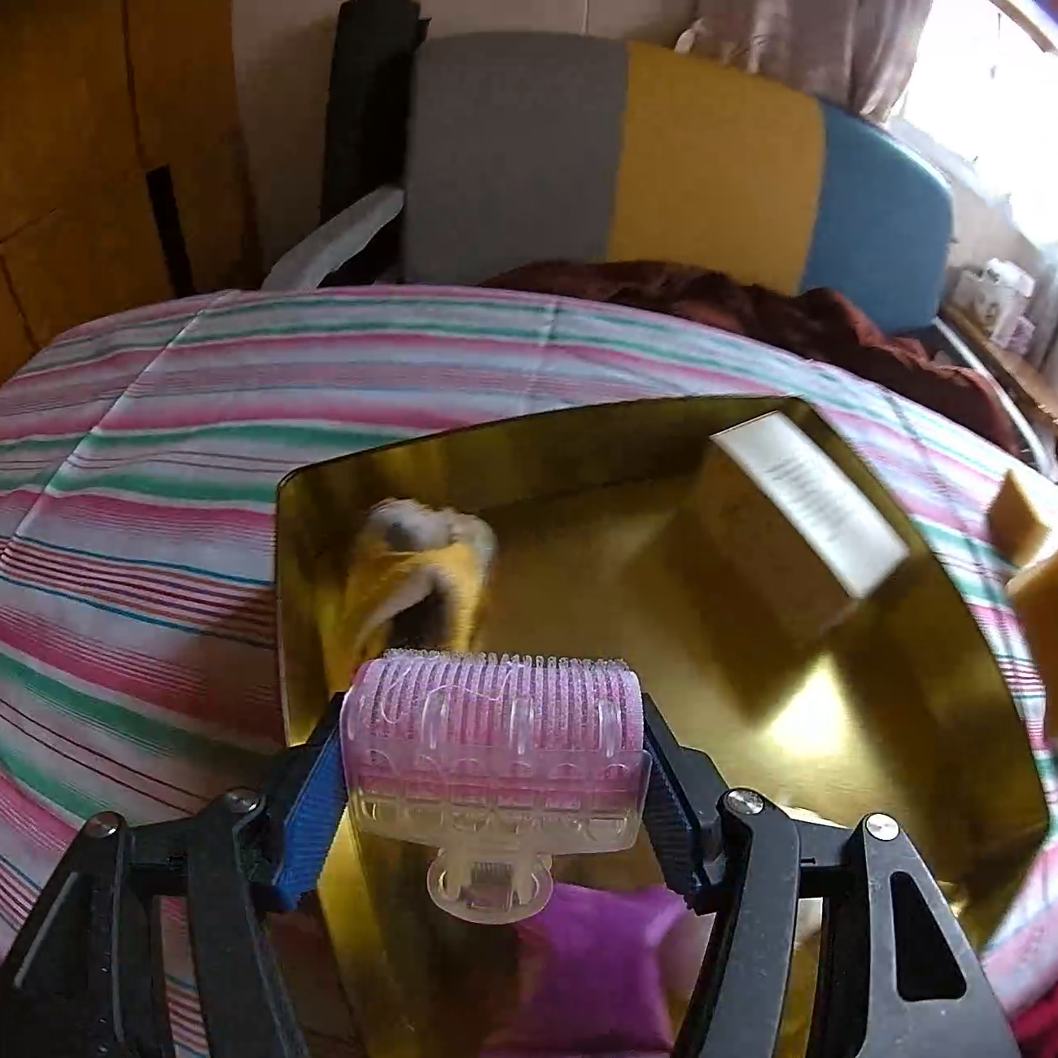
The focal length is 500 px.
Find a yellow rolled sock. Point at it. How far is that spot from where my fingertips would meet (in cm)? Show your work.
Where the fingertips would meet: at (488, 700), depth: about 13.1 cm
Yellow rolled sock: at (410, 570), depth: about 15.1 cm
Forward = object depth - fingertip depth = 15.1 - 13.1 = 2.0 cm
Right of the fingertips: about -2.4 cm
Down from the fingertips: about -3.5 cm
Distance = sqrt(forward^2 + right^2 + down^2) = sqrt(2.0^2 + (-2.4)^2 + (-3.5)^2) = 4.7 cm
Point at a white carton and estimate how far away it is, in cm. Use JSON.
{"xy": [805, 496], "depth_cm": 18.2}
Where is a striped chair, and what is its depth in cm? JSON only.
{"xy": [655, 163], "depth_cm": 61.1}
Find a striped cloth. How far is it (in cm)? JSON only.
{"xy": [85, 530], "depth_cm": 23.1}
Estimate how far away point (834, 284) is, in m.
0.674
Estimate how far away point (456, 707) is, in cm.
10.0
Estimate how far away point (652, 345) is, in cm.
34.5
